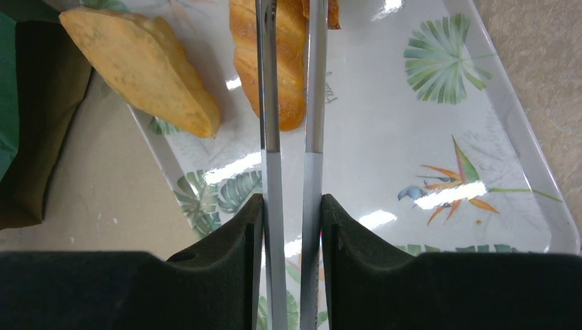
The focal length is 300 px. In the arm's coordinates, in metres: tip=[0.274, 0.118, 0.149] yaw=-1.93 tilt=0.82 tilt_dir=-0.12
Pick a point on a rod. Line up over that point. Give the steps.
Rod: pixel (268, 154)
Where the gripper would land: (329, 171)
Error right in the image ≈ -0.007 m
Error up in the image ≈ 0.024 m
Image right, in the arm's axes = (cos(yaw), sin(yaw)) = (cos(-1.93), sin(-1.93)) = (-0.352, -0.936)
Image up, in the arm's axes = (-sin(yaw), cos(yaw)) = (0.936, -0.352)
Move = error right · image right + error up · image up = -0.007 · (-0.352, -0.936) + 0.024 · (0.936, -0.352) = (0.025, -0.002) m
Target = tip + move = (0.274, 0.118) + (0.025, -0.002) = (0.299, 0.116) m
Length of the move = √(0.025² + (-0.002)²) = 0.025 m
Lined up to begin with (within 0.02 m)? 0.025 ≥ 0.02, so no
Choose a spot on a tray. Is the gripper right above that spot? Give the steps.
Tray: pixel (437, 175)
Where the gripper would land: (329, 171)
Error right in the image ≈ 0.094 m
Error up in the image ≈ -0.002 m
Image right, in the arm's axes = (cos(yaw), sin(yaw)) = (cos(-1.93), sin(-1.93)) = (-0.352, -0.936)
Image up, in the arm's axes = (-sin(yaw), cos(yaw)) = (0.936, -0.352)
Move = error right · image right + error up · image up = 0.094 · (-0.352, -0.936) + (-0.002) · (0.936, -0.352) = (-0.035, -0.087) m
Target = tip + move = (0.274, 0.118) + (-0.035, -0.087) = (0.239, 0.031) m
Length of the move = √((-0.035)² + (-0.087)²) = 0.094 m
Lined up (within 0.02 m)? 0.094 ≥ 0.02, so no
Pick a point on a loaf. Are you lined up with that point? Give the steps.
Loaf: pixel (127, 44)
Where the gripper would land: (329, 171)
Error right in the image ≈ -0.156 m
Error up in the image ≈ 0.107 m
Image right, in the arm's axes = (cos(yaw), sin(yaw)) = (cos(-1.93), sin(-1.93)) = (-0.352, -0.936)
Image up, in the arm's axes = (-sin(yaw), cos(yaw)) = (0.936, -0.352)
Move = error right · image right + error up · image up = -0.156 · (-0.352, -0.936) + 0.107 · (0.936, -0.352) = (0.155, 0.108) m
Target = tip + move = (0.274, 0.118) + (0.155, 0.108) = (0.429, 0.226) m
Length of the move = √(0.155² + 0.108²) = 0.189 m
Lined up (within 0.02 m)? 0.189 ≥ 0.02, so no
